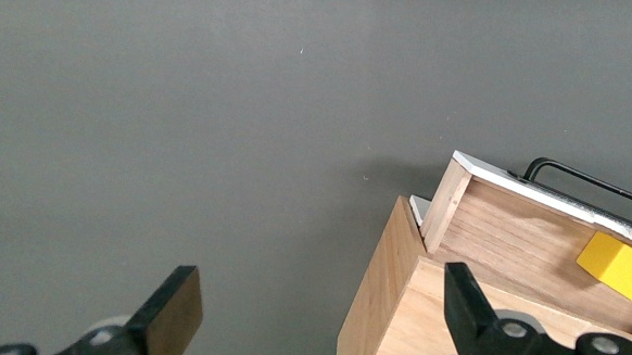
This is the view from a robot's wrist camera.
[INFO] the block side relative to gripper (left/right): right
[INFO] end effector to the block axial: 28.7 cm
